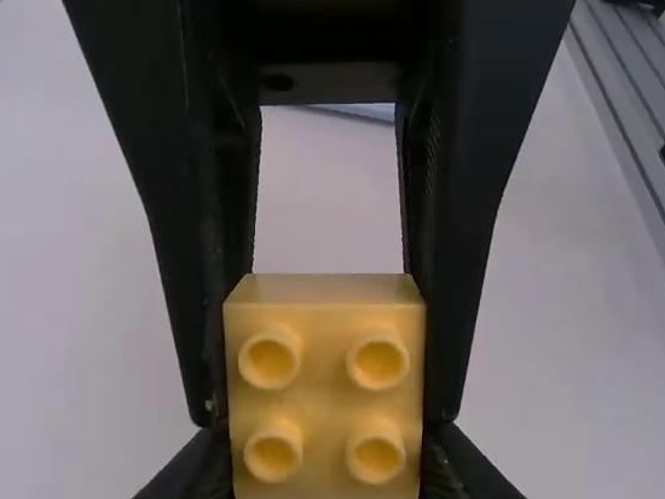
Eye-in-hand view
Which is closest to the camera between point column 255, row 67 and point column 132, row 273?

point column 255, row 67

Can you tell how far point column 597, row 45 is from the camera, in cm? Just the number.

62.2

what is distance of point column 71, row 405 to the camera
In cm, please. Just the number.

25.4

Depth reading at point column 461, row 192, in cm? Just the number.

6.6

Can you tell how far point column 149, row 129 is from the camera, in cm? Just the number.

6.4

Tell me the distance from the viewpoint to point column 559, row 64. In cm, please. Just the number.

61.1

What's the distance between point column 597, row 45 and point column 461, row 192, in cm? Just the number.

69.7

